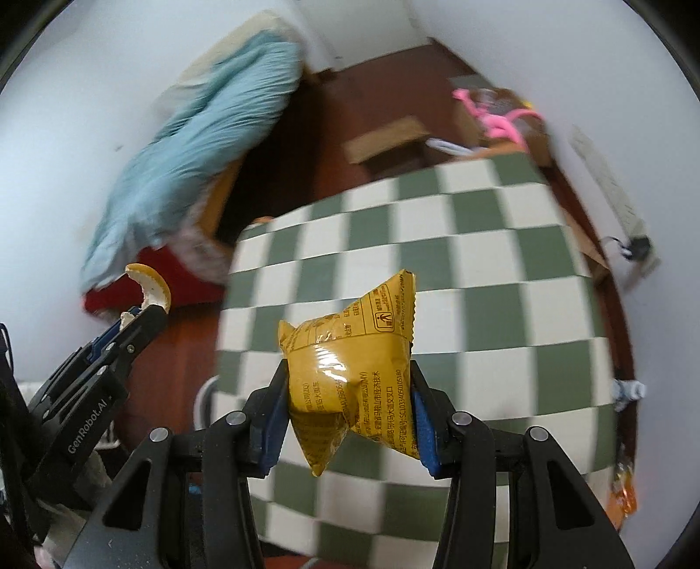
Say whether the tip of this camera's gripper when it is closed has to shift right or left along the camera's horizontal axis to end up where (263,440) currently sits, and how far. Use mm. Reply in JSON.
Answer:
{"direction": "left", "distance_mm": 26}

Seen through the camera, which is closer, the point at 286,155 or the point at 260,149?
the point at 286,155

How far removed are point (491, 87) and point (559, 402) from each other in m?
1.37

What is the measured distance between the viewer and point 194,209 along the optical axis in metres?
0.73

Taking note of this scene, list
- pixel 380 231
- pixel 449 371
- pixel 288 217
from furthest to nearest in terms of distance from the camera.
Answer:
1. pixel 288 217
2. pixel 380 231
3. pixel 449 371

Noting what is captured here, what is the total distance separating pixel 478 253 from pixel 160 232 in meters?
0.79

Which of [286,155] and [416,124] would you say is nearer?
[416,124]

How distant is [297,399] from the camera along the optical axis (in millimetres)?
97

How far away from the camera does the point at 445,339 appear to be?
0.28m

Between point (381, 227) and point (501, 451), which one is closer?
point (501, 451)

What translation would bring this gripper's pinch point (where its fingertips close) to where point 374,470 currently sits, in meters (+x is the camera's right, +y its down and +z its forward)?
(0.029, 0.157, 0.131)

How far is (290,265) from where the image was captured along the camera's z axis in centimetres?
42.9

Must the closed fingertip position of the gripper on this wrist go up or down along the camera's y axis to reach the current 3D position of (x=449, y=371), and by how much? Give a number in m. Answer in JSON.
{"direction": "down", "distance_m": 0.043}

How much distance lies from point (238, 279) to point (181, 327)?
1.06 m

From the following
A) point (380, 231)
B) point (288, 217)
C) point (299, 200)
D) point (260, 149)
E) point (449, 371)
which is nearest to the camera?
point (449, 371)

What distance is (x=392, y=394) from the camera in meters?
0.09

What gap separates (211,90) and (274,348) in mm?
1846

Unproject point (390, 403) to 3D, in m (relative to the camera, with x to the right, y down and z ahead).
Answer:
(0.015, 0.038, 0.091)

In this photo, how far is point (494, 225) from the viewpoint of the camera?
0.998 feet

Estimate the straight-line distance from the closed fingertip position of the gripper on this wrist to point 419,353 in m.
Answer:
0.18

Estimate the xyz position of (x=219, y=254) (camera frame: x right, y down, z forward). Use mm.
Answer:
(-434, -149, 840)

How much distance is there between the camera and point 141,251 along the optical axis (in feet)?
2.50

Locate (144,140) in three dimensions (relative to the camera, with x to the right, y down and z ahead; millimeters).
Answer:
(-1970, -1521, 1722)

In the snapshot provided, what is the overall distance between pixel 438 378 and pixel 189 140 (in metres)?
1.14

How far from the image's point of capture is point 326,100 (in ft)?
5.20

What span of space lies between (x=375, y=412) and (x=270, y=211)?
4.302 ft

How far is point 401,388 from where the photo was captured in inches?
3.67
